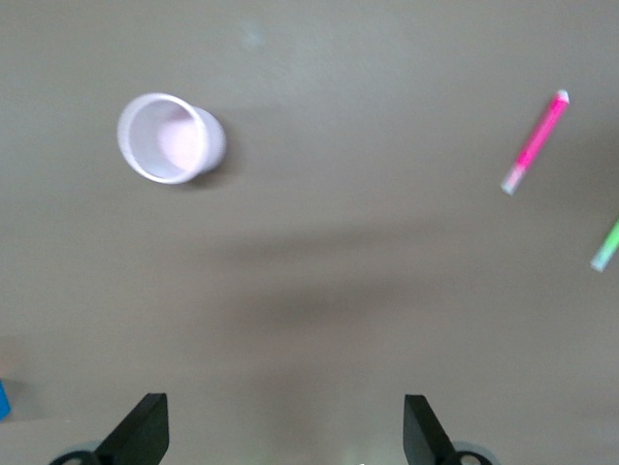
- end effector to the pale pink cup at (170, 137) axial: 341 millimeters
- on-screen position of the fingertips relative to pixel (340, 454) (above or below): Above
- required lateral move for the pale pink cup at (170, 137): Left
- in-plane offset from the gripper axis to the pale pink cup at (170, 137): 165 millimeters to the left; 173 millimeters up
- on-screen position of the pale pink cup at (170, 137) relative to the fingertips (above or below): Above
